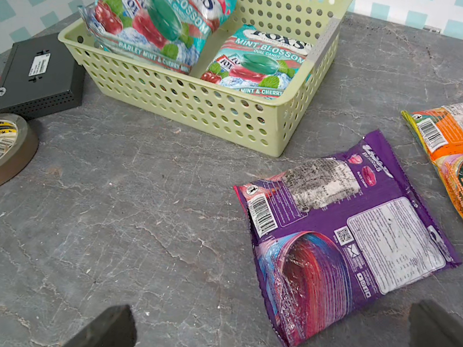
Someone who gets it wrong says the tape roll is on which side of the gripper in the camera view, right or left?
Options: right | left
right
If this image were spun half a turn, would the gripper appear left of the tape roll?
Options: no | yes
yes
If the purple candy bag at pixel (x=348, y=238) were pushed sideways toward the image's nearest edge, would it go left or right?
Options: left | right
right
